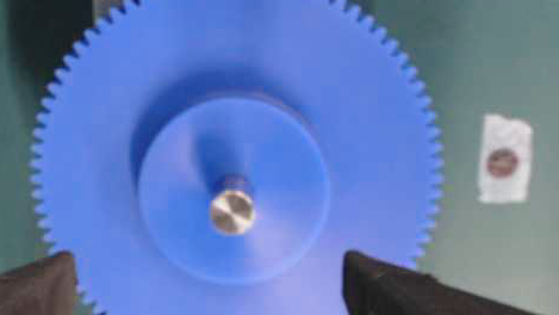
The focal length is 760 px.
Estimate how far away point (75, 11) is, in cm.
26.6
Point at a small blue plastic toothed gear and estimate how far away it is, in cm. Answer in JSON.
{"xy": [237, 134], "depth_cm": 21.4}
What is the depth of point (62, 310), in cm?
15.6
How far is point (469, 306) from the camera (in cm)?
11.9
